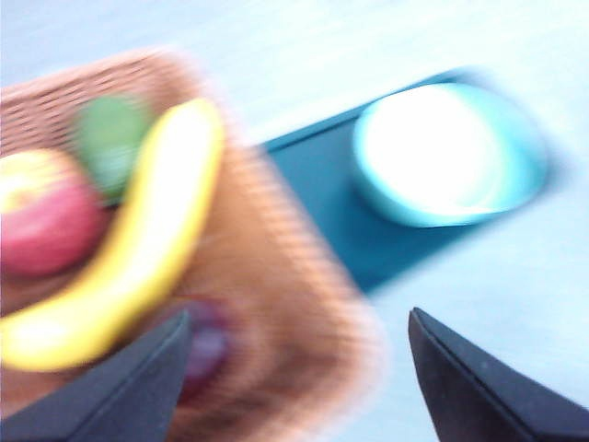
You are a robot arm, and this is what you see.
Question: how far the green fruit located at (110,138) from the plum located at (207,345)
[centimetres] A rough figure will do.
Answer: 15 centimetres.

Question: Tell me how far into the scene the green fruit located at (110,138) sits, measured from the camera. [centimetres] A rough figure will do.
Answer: 27 centimetres.

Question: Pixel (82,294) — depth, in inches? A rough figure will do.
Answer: 9 inches.

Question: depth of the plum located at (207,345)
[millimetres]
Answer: 218 millimetres.

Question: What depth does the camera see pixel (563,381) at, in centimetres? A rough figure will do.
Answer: 30 centimetres.

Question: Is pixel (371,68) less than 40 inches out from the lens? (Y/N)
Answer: Y.

